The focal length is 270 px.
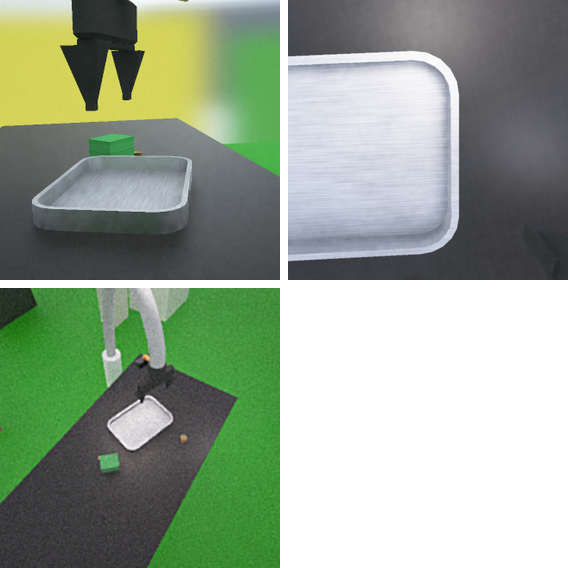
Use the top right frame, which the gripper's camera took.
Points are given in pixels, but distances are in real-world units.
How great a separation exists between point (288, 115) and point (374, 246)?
0.134 metres

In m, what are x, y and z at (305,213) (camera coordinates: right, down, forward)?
(-0.111, 0.067, 0.238)

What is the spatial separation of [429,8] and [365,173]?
0.473 ft

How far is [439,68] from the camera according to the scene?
198 millimetres

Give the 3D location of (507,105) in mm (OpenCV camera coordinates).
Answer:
(67, -29, 234)

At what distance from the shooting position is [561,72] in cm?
23.1

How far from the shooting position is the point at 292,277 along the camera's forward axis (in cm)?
25.6

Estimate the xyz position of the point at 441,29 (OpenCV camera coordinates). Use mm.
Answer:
(11, -87, 214)

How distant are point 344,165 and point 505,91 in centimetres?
15.0

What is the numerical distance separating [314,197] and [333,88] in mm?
99

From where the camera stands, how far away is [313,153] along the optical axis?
22.5 centimetres

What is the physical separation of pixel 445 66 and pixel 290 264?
23.3 centimetres

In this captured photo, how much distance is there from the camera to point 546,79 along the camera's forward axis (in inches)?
9.11

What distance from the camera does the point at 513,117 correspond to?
0.237 meters

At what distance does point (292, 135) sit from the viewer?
0.220 m

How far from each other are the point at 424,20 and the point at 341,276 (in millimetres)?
247

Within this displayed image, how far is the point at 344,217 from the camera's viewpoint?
0.242m

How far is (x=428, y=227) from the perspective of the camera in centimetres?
25.2
